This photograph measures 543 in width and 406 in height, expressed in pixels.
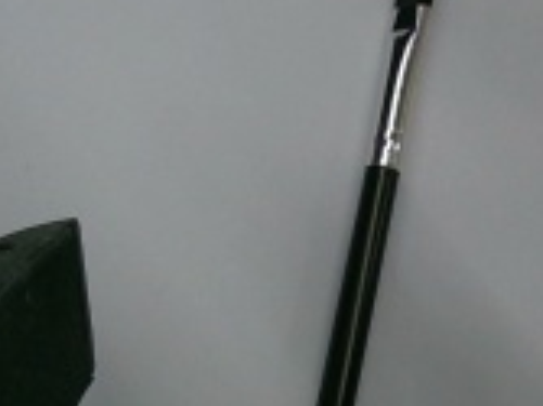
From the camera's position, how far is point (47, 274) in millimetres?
86

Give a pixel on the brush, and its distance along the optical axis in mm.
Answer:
(365, 238), 149 mm

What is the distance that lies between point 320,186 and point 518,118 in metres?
0.049

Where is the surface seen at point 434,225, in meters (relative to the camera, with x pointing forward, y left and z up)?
(0.152, -0.036, -0.005)

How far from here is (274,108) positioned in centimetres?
16.0

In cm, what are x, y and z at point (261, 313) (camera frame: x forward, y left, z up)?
(14.8, 0.2, -2.3)

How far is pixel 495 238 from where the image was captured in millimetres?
151

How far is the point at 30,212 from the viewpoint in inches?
6.09

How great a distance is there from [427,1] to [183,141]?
2.60 inches

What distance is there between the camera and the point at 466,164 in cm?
15.5

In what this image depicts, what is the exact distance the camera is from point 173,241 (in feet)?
0.500

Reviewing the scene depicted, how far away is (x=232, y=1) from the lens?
0.167 meters

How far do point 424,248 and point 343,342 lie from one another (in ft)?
0.089

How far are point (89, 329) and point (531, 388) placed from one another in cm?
9.4

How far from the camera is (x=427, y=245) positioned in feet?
0.494
